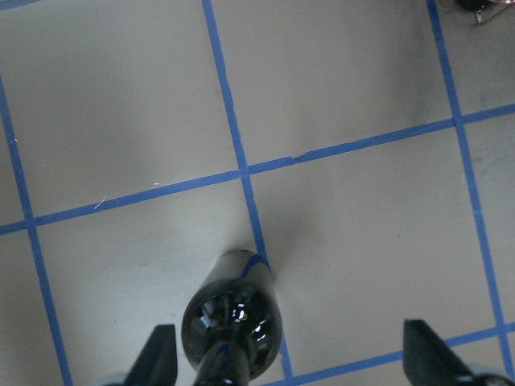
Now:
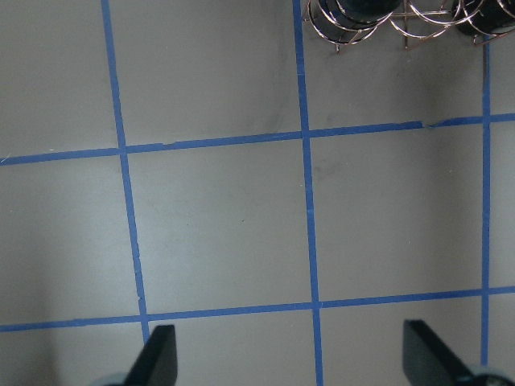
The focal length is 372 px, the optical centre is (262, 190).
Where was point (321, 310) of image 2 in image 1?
[509, 334]
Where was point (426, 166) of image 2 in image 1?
out of view
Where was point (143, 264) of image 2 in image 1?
[282, 308]
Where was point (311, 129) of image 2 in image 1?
[463, 113]
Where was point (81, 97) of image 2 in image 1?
[189, 116]
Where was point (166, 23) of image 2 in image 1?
[280, 19]
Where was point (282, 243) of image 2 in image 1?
[450, 256]
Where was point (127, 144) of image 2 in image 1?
[248, 164]
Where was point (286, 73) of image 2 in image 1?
[425, 54]
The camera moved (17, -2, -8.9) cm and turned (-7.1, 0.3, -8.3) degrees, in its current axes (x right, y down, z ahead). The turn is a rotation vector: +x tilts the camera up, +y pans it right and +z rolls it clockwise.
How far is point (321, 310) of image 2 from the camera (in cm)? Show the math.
Same point in image 1: (509, 334)
Lens distortion: small
Corrected for the turn = (509, 334) rotated by (7.1, -0.3, 8.3) degrees = (476, 315)
Parallax in x = 476 - 321 = 155 px
Pixels from centre = 476 - 262 = 214 px
Depth = (focal length * move right - pixels from centre * move ahead) / parallax = (372 * 17 - 214 * (-8.9)) / 155 = (6324 - (-1904.6)) / 155 = 8228.6 / 155 = 53.1 cm
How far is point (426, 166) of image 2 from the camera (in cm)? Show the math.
Same point in image 1: out of view, so can't triangulate
Estimated depth ~ 49.5 cm
